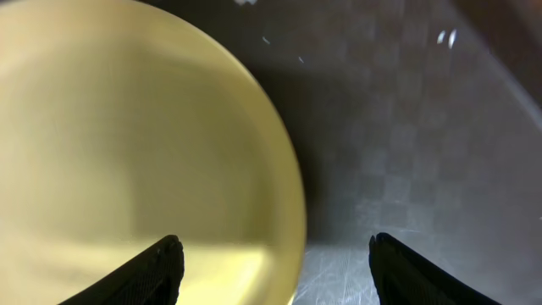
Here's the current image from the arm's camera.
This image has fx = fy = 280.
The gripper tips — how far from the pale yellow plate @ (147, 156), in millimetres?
77 mm away.
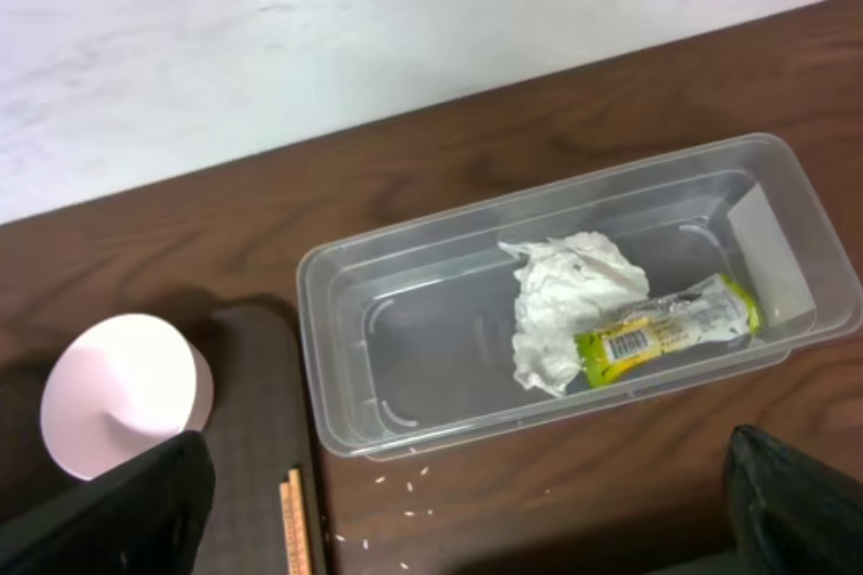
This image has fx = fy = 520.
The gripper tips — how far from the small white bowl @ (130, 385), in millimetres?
415 mm away.
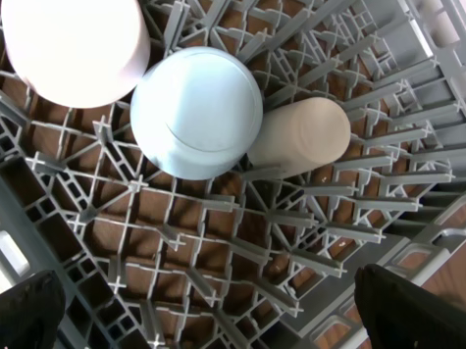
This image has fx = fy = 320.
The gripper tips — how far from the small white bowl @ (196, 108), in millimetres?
179 mm away.
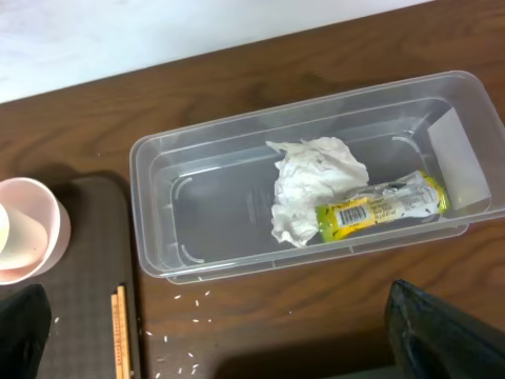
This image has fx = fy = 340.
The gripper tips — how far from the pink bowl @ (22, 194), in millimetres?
379 mm away.
